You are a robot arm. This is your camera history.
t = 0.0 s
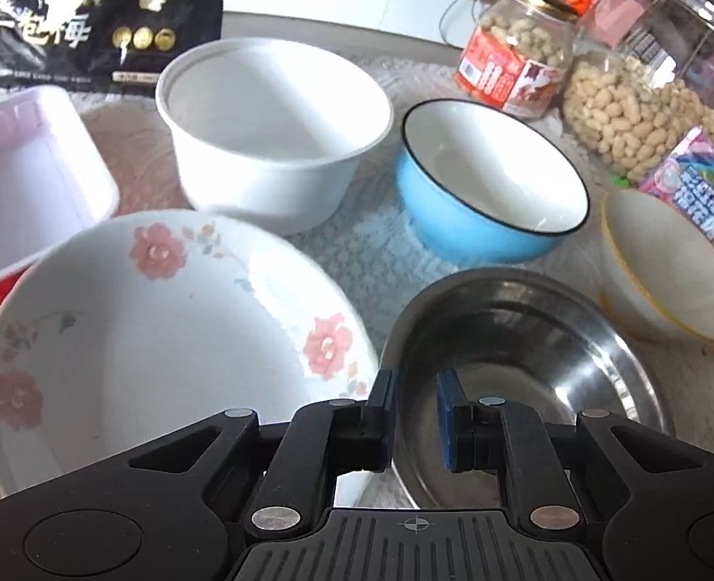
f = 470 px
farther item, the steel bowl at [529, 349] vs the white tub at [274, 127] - The white tub
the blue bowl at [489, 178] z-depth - 36 cm
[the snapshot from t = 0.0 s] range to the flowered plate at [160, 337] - 23 cm
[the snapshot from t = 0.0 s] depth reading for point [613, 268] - 29 cm
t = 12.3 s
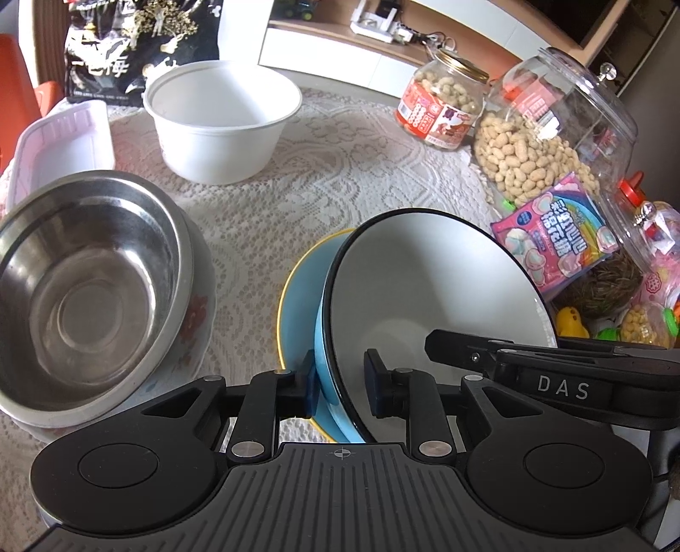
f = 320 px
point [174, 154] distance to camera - 23 cm
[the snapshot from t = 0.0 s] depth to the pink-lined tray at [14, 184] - 27 cm
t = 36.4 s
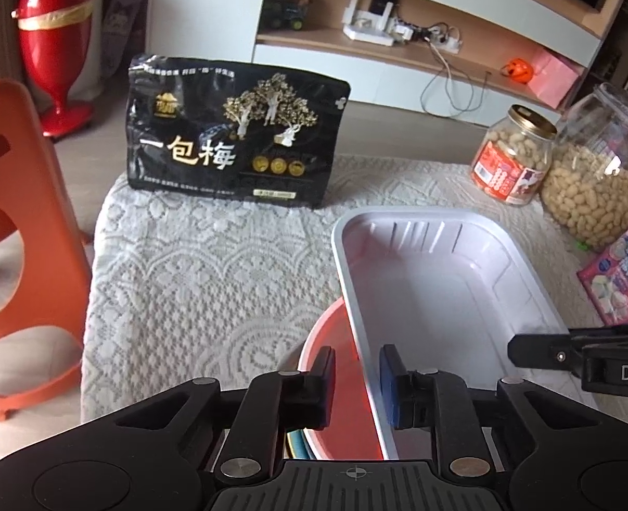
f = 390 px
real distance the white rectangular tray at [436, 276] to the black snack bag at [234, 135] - 27 cm
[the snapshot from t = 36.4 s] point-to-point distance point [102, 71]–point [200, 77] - 150 cm
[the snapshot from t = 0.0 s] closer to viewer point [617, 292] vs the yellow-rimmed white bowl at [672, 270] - Point [617, 292]
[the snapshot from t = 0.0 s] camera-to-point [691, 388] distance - 31 cm
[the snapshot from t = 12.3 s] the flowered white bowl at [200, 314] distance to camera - 16 cm
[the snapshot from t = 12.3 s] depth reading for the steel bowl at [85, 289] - 18 cm
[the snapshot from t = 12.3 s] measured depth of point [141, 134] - 28 cm
